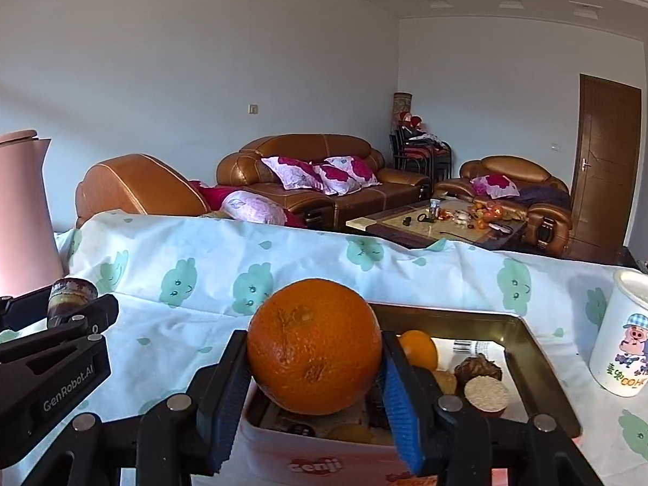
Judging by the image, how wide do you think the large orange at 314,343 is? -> 1.7 inches
